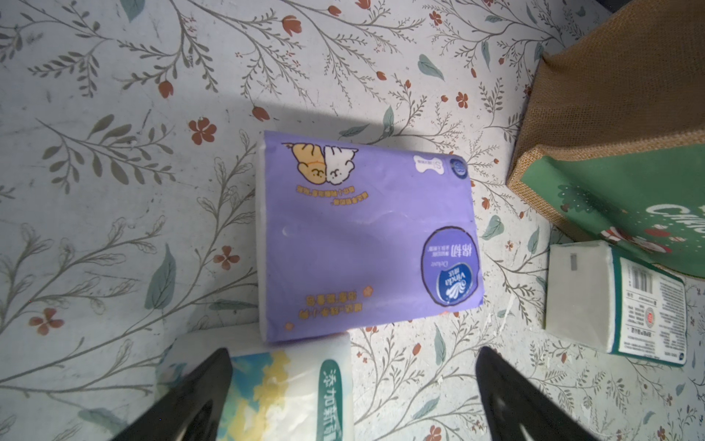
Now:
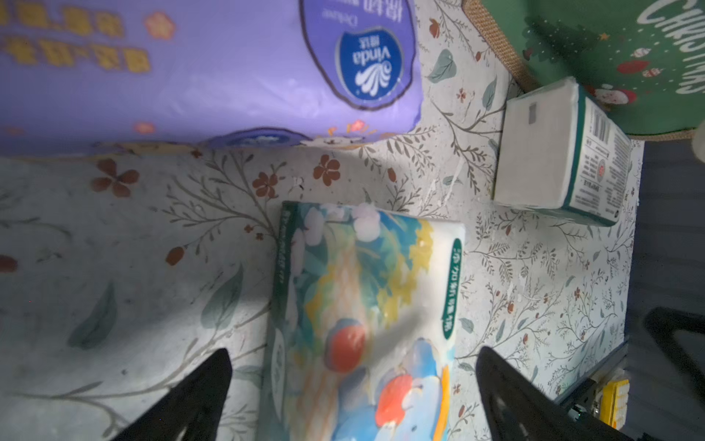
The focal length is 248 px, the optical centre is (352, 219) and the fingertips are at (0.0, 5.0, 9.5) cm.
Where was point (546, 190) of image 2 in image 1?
[594, 334]
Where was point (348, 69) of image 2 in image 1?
[442, 289]
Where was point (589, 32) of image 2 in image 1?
[612, 205]
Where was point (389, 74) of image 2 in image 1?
[464, 286]
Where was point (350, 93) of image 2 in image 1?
[442, 300]
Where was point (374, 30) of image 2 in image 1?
[456, 265]
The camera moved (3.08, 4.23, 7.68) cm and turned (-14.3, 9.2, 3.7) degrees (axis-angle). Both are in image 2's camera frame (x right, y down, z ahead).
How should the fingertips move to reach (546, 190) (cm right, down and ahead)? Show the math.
Match in image 1: (594, 334)
Lens distortion: small, but non-square pixels can throw off triangulation
Estimated depth ≈ 18.9 cm
Right of the camera ≈ 14.9 cm
Down from the camera ≈ -2.1 cm
Offset = (right, down, depth) - fingertips = (14.9, -2.1, 18.9) - (0.0, 5.0, 9.5) = (14.9, -7.1, 9.4) cm
Would the fingertips close on that exact spot? no
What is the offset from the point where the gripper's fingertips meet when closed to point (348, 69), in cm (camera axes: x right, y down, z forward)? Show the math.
Match in image 1: (442, 289)
Lens distortion: small, but non-square pixels can throw off triangulation
Estimated depth ≈ 7.9 cm
Right of the camera ≈ -0.1 cm
Down from the camera ≈ -4.5 cm
Offset = (right, down, depth) - fingertips = (-0.1, -4.5, 7.9) - (0.0, 5.0, 9.5) = (-0.1, -9.5, -1.6) cm
Would the fingertips close on that exact spot? no
